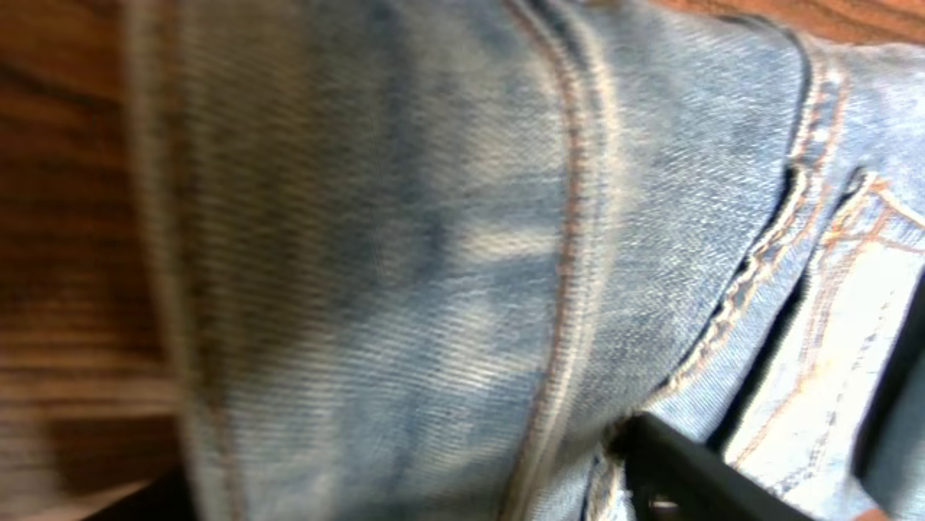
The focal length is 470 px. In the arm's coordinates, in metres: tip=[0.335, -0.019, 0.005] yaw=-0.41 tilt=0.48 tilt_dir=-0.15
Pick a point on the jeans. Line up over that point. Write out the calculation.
Jeans: at (512, 209)
Where the gripper would land: (458, 428)
Error right in the picture ≈ 0.005 m
Error up in the picture ≈ 0.047 m
Picture right, in the arm's axes = (cos(yaw), sin(yaw)) = (cos(-0.41), sin(-0.41)) = (0.917, -0.399)
Picture up, in the arm's axes = (-sin(yaw), cos(yaw)) = (0.399, 0.917)
Move = error right × picture right + error up × picture up = 0.005 × (0.917, -0.399) + 0.047 × (0.399, 0.917) = (0.023, 0.041) m
Target = tip + move = (0.335, -0.019) + (0.023, 0.041) = (0.358, 0.022) m
Distance to move = √(0.023² + 0.041²) = 0.047 m
Lined up before the move (within 0.02 m)? 0.047 ≥ 0.02, so no
